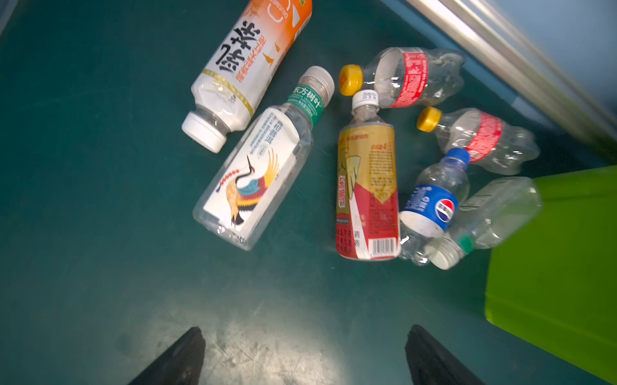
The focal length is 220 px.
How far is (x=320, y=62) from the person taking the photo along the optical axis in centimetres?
28.2

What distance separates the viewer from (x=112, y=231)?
0.225m

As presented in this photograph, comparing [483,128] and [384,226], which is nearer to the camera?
[384,226]

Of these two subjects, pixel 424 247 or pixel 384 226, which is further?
pixel 424 247

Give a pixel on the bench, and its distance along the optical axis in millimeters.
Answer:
(100,266), 222 millimeters

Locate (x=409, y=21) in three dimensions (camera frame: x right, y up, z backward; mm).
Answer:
(148, 244, -308)

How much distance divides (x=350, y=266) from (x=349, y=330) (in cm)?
8.3

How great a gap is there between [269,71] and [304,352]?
31.6 cm

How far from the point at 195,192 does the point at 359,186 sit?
0.599ft

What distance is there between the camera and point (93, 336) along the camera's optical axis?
0.221 meters

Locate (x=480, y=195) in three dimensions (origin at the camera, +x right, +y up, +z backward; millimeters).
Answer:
(250, 11, -308)

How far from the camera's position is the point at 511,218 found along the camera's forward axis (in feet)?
0.918

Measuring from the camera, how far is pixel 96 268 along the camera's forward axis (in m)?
0.221

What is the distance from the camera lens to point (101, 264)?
22.2 cm

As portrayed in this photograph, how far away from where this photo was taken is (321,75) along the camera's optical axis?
240 millimetres

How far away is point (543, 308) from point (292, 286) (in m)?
0.330

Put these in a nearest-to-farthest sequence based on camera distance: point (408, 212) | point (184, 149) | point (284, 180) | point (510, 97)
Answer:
point (284, 180), point (184, 149), point (408, 212), point (510, 97)

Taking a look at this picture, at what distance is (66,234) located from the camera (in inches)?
8.46
